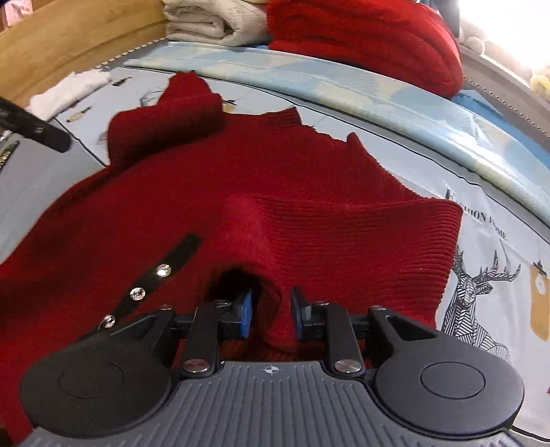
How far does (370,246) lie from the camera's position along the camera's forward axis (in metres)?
0.215

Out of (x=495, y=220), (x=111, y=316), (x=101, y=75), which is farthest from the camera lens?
(x=101, y=75)

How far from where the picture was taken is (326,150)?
0.325 m

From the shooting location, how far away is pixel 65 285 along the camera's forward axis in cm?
18.3

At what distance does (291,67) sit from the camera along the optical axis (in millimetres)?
549

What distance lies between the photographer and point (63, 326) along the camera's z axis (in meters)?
0.158

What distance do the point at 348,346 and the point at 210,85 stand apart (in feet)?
1.881

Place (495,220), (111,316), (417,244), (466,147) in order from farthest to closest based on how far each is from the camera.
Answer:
(466,147)
(495,220)
(417,244)
(111,316)

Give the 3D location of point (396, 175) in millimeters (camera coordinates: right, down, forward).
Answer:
(168, -77, 319)

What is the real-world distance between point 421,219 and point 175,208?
255 mm

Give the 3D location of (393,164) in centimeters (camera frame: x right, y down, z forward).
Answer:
(17.2, -9.7, 33.4)

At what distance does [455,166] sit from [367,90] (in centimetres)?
25.8

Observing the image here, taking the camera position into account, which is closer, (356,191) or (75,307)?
(75,307)

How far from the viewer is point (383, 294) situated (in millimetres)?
175

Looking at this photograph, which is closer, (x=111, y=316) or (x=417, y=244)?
(x=111, y=316)

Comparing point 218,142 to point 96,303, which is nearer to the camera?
point 96,303

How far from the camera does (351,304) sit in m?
0.170

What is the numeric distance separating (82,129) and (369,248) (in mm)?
600

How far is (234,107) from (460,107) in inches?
20.70

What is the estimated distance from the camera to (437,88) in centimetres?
46.8

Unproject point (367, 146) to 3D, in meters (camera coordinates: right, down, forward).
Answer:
(0.143, -0.130, 0.358)

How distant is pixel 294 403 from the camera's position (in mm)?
46

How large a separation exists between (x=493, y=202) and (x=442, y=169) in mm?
105
